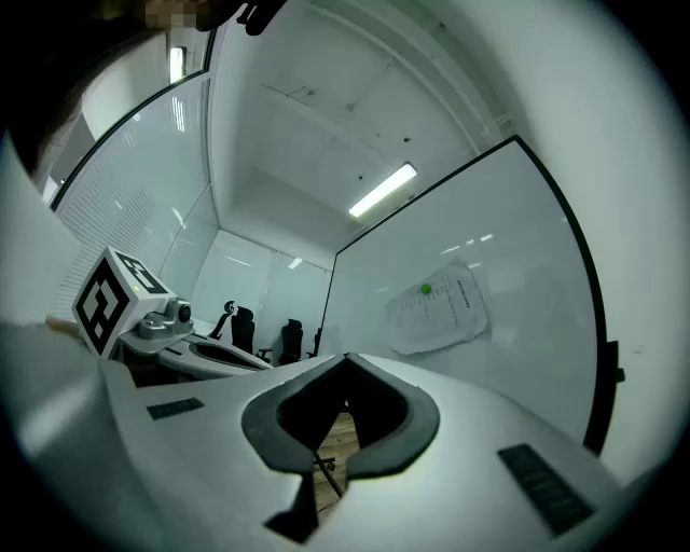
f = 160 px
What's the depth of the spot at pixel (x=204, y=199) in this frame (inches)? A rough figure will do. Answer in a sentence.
The distance from the camera to the spot at pixel (x=204, y=199) is 64 inches.
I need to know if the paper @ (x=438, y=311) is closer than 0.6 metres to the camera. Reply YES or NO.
YES
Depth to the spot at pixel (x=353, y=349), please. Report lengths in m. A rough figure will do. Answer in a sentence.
Along the camera's viewing axis, the spot at pixel (x=353, y=349) is 0.68 metres out.
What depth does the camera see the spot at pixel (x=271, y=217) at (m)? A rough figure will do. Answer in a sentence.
The estimated depth of the spot at pixel (x=271, y=217) from the camera is 2.98 metres.
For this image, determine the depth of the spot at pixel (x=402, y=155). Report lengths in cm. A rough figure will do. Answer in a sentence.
The depth of the spot at pixel (x=402, y=155) is 207 centimetres.
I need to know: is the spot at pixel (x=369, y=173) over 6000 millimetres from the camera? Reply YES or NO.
NO
